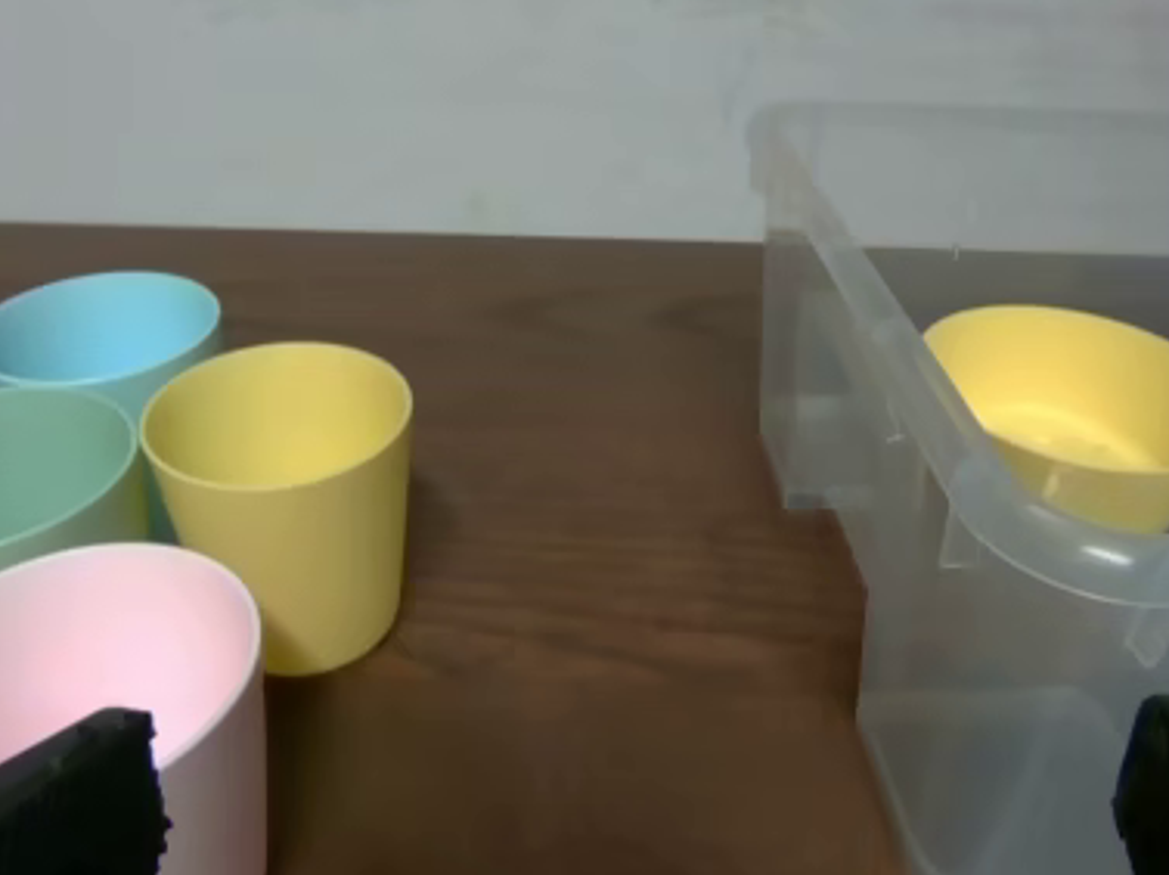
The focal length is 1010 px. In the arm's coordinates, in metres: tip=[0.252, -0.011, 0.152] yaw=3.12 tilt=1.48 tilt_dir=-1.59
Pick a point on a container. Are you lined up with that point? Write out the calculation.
Container: pixel (1052, 615)
Where the gripper would land if it went straight down: below the picture
Gap right in the picture ≈ 0.083 m
Gap up in the picture ≈ 0.073 m
Picture right, in the arm's axes = (cos(yaw), sin(yaw)) = (cos(3.12), sin(3.12)) = (-1.000, 0.022)
Picture up, in the arm's axes = (-sin(yaw), cos(yaw)) = (-0.022, -1.000)
Move = gap right × picture right + gap up × picture up = 0.083 × (-1.000, 0.022) + 0.073 × (-0.022, -1.000) = (-0.085, -0.071) m
Target = tip + move = (0.252, -0.011) + (-0.085, -0.071) = (0.167, -0.082) m
Distance to move = √((-0.085)² + (-0.071)²) = 0.111 m
Lined up (within 0.02 m)? 0.111 ≥ 0.02, so no
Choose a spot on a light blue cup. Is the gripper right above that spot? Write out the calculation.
Light blue cup: pixel (100, 333)
Where the gripper would land if it went straight down: below the picture
Gap right in the picture ≈ -0.181 m
Gap up in the picture ≈ 0.253 m
Picture right, in the arm's axes = (cos(yaw), sin(yaw)) = (cos(3.12), sin(3.12)) = (-1.000, 0.022)
Picture up, in the arm's axes = (-sin(yaw), cos(yaw)) = (-0.022, -1.000)
Move = gap right × picture right + gap up × picture up = -0.181 × (-1.000, 0.022) + 0.253 × (-0.022, -1.000) = (0.175, -0.257) m
Target = tip + move = (0.252, -0.011) + (0.175, -0.257) = (0.427, -0.268) m
Distance to move = √(0.175² + (-0.257)²) = 0.311 m
Lined up (within 0.02 m)? 0.311 ≥ 0.02, so no
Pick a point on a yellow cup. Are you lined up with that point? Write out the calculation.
Yellow cup: pixel (274, 429)
Where the gripper would land if it went straight down: below the picture
Gap right in the picture ≈ -0.108 m
Gap up in the picture ≈ 0.214 m
Picture right, in the arm's axes = (cos(yaw), sin(yaw)) = (cos(3.12), sin(3.12)) = (-1.000, 0.022)
Picture up, in the arm's axes = (-sin(yaw), cos(yaw)) = (-0.022, -1.000)
Move = gap right × picture right + gap up × picture up = -0.108 × (-1.000, 0.022) + 0.214 × (-0.022, -1.000) = (0.103, -0.216) m
Target = tip + move = (0.252, -0.011) + (0.103, -0.216) = (0.355, -0.227) m
Distance to move = √(0.103² + (-0.216)²) = 0.239 m
Lined up (within 0.02 m)? 0.239 ≥ 0.02, so no
